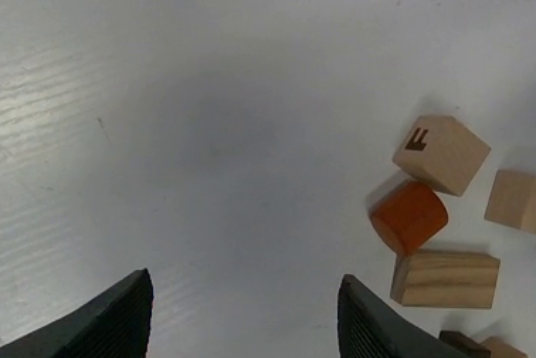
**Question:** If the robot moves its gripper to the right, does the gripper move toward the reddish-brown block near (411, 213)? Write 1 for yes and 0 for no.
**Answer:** 1

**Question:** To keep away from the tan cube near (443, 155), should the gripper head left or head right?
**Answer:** Left.

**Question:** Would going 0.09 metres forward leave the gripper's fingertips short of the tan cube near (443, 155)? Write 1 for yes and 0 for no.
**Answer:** 1

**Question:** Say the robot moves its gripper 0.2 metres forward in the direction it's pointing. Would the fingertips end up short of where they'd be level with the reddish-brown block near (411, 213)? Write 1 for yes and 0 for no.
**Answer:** 0

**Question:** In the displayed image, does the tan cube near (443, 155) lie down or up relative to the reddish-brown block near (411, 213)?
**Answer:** Up.

